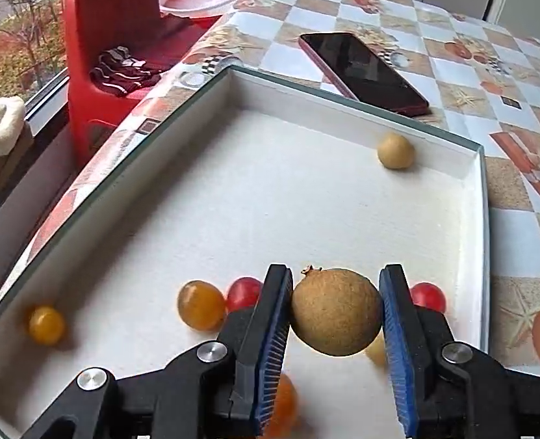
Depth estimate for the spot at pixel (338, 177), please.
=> around 276mm
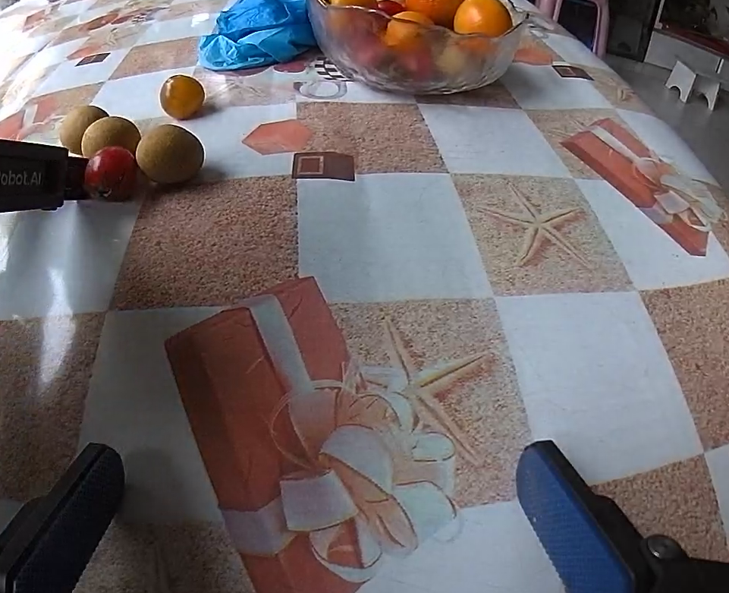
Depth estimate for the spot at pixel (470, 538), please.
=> around 102mm
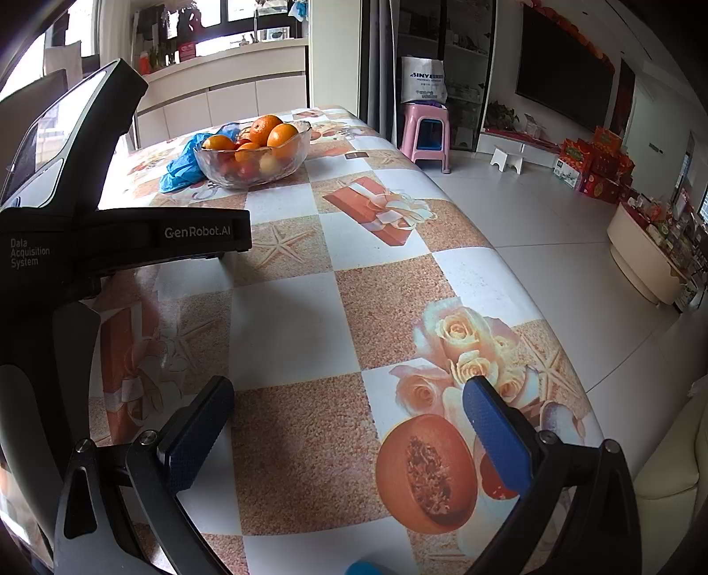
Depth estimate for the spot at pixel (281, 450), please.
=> around 97mm
